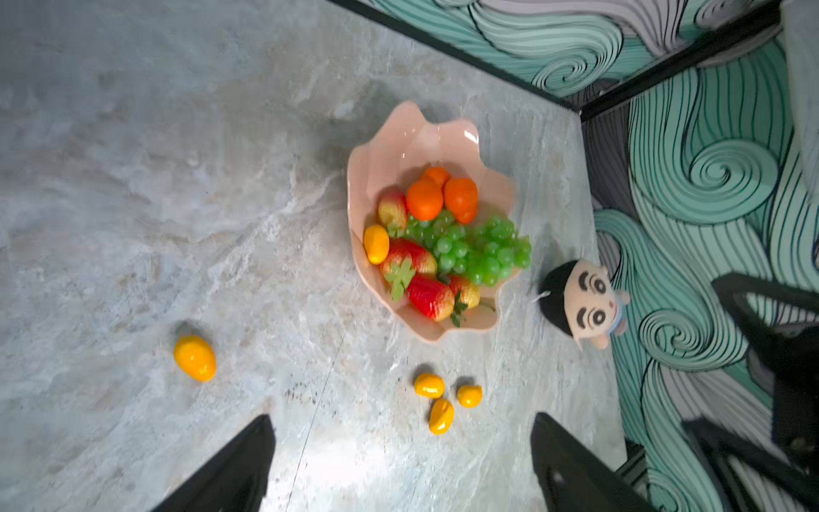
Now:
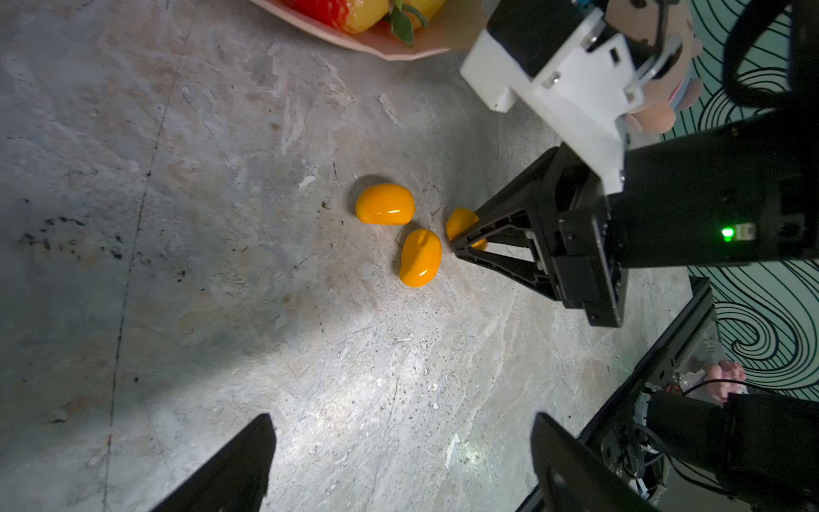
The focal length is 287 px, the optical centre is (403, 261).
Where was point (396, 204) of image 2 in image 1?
[435, 386]
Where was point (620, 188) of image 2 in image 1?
hidden
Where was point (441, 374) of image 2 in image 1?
[439, 489]
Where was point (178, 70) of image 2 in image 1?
[354, 313]
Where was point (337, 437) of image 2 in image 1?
out of view
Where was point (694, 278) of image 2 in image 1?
[631, 443]
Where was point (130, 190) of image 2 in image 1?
[325, 371]
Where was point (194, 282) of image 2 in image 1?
[338, 417]
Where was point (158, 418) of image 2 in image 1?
[309, 487]
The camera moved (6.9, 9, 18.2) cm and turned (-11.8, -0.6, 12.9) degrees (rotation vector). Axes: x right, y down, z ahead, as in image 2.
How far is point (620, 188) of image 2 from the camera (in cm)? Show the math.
Same point in image 1: hidden, so can't triangulate
Depth by eye ≈ 13.0 cm
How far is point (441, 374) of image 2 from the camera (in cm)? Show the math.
Same point in image 1: (439, 489)
Lens distortion: small, but non-square pixels can throw off triangulation
Depth by eye ≈ 21.4 cm
